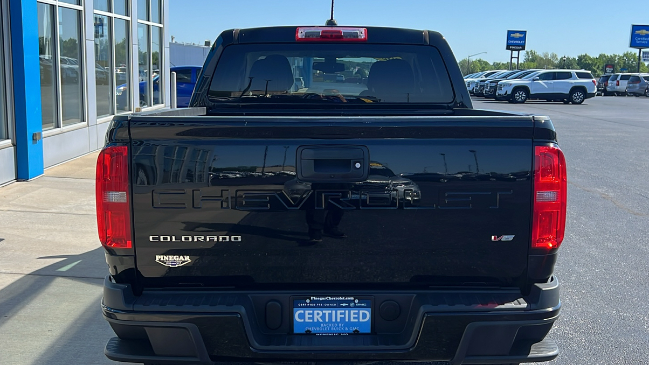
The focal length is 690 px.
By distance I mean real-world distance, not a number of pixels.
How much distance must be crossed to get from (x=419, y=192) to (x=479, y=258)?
403 millimetres

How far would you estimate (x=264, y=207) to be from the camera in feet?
9.59

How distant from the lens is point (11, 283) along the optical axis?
17.8 ft

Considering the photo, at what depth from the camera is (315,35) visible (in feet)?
14.8

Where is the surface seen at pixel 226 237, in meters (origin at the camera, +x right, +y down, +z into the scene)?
(-0.41, 0.23, 2.94)

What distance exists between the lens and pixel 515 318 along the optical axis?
2.97 metres

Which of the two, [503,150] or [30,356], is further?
[30,356]

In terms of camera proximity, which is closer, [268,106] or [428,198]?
[428,198]

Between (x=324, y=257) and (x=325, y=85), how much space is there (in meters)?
2.12

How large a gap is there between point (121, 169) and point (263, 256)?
70 cm

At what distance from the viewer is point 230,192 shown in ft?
9.48

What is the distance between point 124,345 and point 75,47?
10547 millimetres

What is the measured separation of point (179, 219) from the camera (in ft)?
9.57

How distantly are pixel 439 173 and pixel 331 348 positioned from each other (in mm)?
882

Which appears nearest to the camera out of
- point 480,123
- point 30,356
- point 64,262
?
point 480,123

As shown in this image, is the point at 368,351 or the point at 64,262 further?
the point at 64,262

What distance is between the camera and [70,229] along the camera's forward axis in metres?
7.23

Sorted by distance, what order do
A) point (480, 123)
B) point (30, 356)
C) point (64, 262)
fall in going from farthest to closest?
1. point (64, 262)
2. point (30, 356)
3. point (480, 123)

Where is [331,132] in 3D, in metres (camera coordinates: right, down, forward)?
(0.03, -0.21, 2.91)

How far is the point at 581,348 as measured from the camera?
14.7 ft

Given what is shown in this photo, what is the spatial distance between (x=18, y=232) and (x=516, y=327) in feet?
18.4

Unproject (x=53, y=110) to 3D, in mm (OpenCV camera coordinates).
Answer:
(-4451, -1179, 11459)

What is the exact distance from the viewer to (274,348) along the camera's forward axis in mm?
2964
